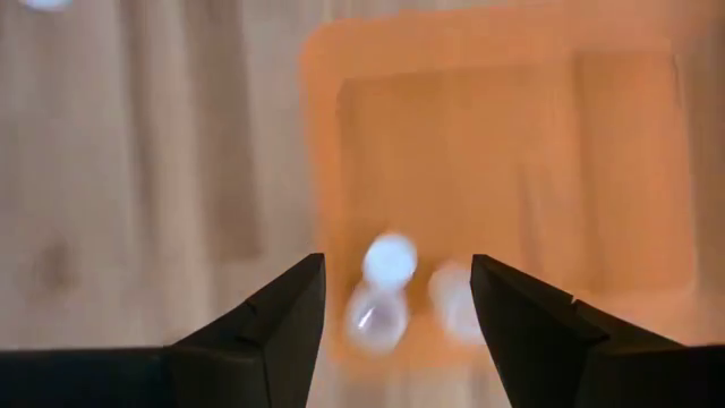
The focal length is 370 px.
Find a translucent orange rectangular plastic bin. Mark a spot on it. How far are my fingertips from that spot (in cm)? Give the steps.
Where the fingertips would meet: pixel (404, 267), depth ≈ 10.9 cm
Translucent orange rectangular plastic bin: pixel (500, 146), depth ≈ 24.8 cm
Ahead = object depth - fingertip depth = 24.8 - 10.9 = 13.9 cm
Right of the fingertips ≈ 7.8 cm
Down from the fingertips ≈ -5.8 cm
Straight-line distance = sqrt(ahead^2 + right^2 + down^2) = sqrt(13.9^2 + 7.8^2 + (-5.8)^2) = 17.0 cm
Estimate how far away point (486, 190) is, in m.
0.25
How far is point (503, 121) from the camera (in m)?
0.25
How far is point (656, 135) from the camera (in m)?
0.24
